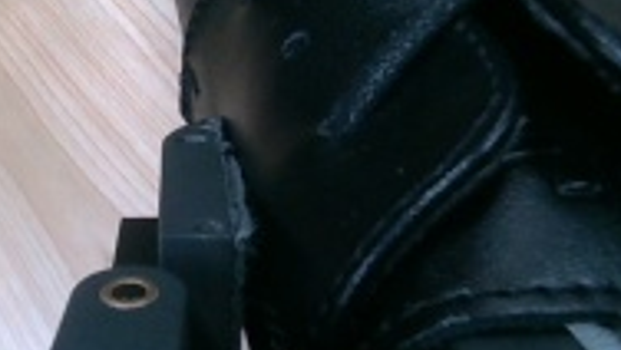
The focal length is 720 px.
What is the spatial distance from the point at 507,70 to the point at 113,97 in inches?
6.62

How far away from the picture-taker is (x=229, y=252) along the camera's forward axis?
78 mm

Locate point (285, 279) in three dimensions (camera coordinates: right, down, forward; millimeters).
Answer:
(-3, 12, 82)

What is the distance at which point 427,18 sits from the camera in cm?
8.7

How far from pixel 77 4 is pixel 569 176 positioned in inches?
8.06

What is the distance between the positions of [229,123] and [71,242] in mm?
128

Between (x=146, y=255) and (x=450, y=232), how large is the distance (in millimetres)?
36

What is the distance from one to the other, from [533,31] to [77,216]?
16.6cm

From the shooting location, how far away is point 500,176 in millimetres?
79

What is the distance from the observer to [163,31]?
0.229 meters

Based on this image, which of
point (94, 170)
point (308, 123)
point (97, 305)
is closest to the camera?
point (97, 305)

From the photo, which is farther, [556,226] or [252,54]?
[252,54]

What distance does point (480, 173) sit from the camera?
0.256 feet

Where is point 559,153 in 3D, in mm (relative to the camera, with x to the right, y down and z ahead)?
(26, -2, 81)

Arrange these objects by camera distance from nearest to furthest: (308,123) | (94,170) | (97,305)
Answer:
(97,305)
(308,123)
(94,170)

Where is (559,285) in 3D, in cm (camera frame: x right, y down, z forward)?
(2.3, 1.0, 7.2)

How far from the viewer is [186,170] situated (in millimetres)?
91

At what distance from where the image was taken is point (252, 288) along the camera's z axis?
0.282 feet

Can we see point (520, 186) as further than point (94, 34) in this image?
No

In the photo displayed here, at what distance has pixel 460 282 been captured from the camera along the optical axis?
7.3 cm

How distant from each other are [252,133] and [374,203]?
24mm

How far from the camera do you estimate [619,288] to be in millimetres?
73
